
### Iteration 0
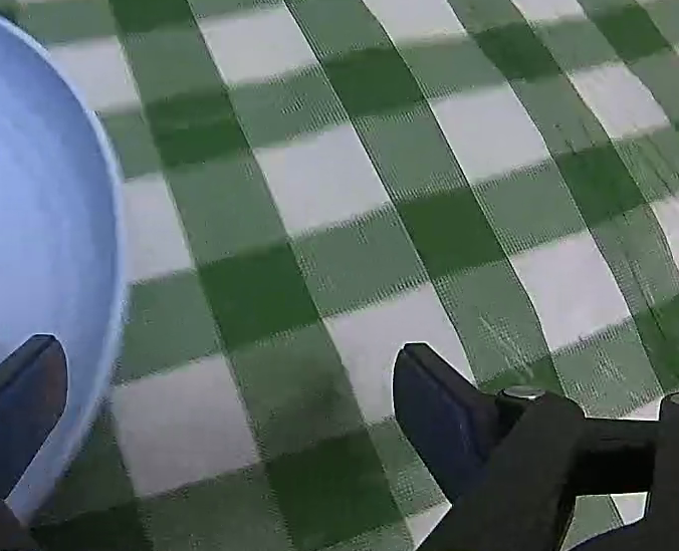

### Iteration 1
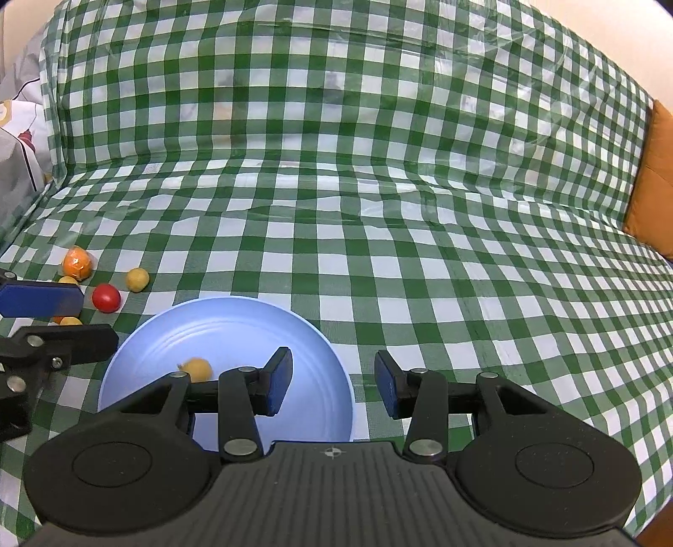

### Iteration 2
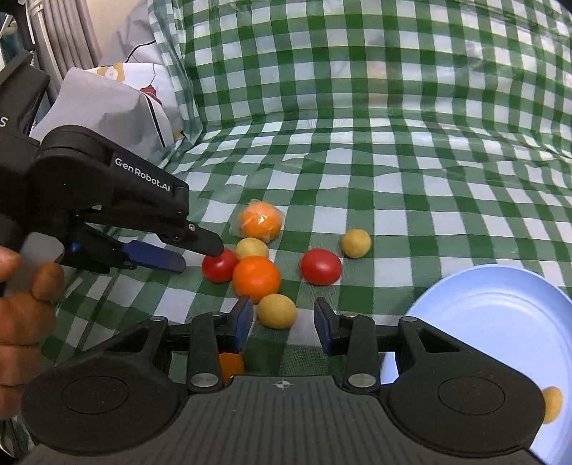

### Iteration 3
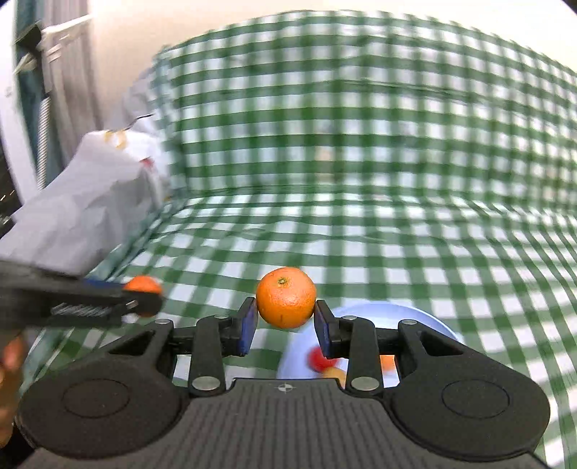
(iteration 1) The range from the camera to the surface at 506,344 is 12 inches.
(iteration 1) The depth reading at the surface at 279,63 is 16 inches.
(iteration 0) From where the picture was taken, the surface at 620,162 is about 10 inches away.
